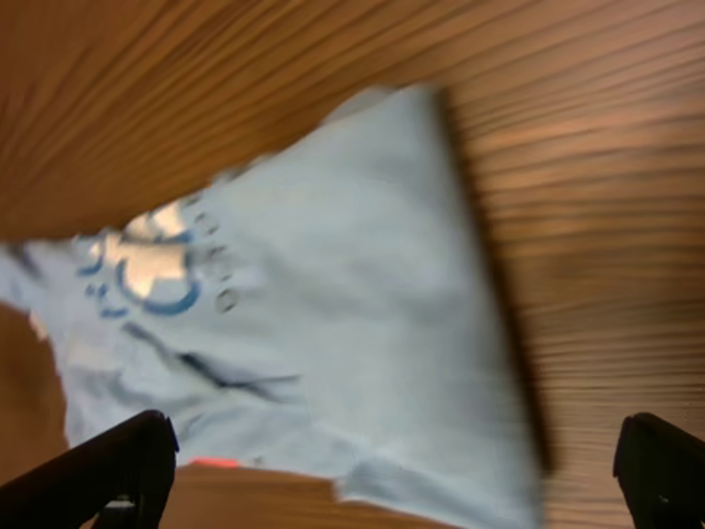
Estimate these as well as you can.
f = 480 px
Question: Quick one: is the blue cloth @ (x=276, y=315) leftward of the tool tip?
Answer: yep

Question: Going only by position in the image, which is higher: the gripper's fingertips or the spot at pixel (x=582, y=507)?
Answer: the gripper's fingertips

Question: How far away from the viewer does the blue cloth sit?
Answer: around 27.5 cm

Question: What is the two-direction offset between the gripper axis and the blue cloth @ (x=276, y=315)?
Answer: left 6.9 cm / down 7.1 cm

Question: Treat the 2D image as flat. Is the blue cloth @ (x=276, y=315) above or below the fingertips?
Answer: above

